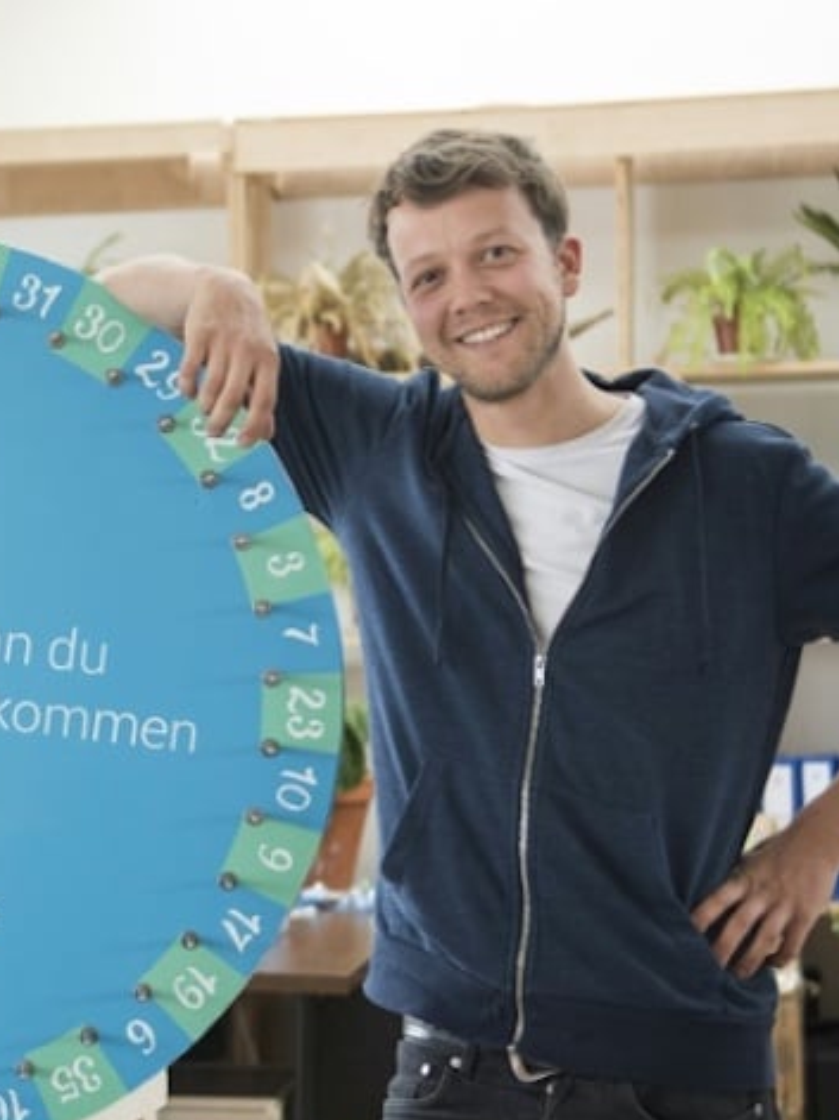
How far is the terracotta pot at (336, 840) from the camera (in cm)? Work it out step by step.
Edge pixels: (369, 776), (343, 891)
Actual size ≈ 26.9 cm
Apparent size = √((369 - 343)² + (891 - 776)²) = 118 px
Focal length ≈ 2400 px
Depth = focal length · actual size / apparent size = 2400 · 26.9 / 118 = 547.1 cm
